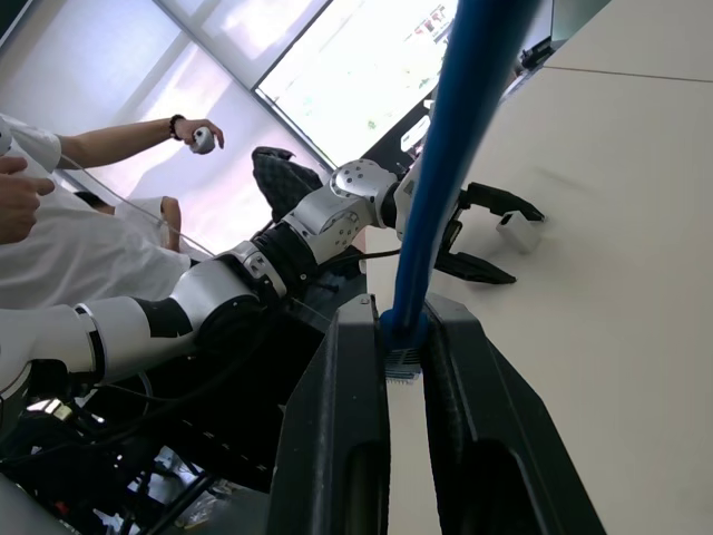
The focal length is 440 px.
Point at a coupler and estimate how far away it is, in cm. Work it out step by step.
Pixel: (519, 231)
Opposite edges: (502, 217), (535, 247)
Apparent size = √((535 − 502)² + (247 − 217)²) = 45 px
Actual size ≈ 3.8 cm
Distance from the camera = focal length × actual size / apparent size = 440 × 3.8 / 45 = 37.2 cm
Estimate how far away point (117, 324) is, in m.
0.336
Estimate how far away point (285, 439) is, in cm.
6.2
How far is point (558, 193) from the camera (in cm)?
40.8
